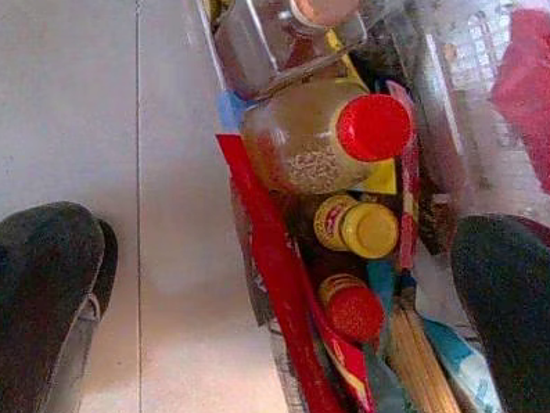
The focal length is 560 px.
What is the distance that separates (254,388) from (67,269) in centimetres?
67.3

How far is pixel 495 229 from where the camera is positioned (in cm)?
9.5

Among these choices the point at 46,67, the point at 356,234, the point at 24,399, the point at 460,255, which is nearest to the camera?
the point at 24,399

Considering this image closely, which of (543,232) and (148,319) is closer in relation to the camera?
(543,232)

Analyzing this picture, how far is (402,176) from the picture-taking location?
356 mm

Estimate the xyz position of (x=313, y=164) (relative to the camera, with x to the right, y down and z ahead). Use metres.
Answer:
(0.021, -0.024, 0.312)

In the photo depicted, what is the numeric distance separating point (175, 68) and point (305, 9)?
1.298 ft

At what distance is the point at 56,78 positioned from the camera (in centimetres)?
60.7

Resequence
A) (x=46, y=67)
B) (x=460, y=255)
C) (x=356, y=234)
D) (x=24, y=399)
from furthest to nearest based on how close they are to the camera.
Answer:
1. (x=46, y=67)
2. (x=356, y=234)
3. (x=460, y=255)
4. (x=24, y=399)

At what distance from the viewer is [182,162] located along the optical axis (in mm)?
655

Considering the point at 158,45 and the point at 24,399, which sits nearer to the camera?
the point at 24,399

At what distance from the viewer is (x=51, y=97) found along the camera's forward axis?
608mm

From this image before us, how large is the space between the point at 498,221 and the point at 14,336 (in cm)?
7.7

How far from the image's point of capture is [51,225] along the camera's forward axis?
84mm

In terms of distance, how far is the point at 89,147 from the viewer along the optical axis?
24.62 inches

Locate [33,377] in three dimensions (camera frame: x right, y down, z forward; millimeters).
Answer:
(-33, 24, 75)

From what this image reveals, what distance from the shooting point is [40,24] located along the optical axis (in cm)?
59.7

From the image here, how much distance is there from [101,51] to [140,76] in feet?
0.173

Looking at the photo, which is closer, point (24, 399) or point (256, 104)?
point (24, 399)

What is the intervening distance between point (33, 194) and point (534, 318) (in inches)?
24.32

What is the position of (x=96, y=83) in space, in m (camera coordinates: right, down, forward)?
(-0.208, -0.142, 0.620)

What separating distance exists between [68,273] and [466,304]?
0.070 meters

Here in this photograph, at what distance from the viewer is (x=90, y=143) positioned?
62.5cm
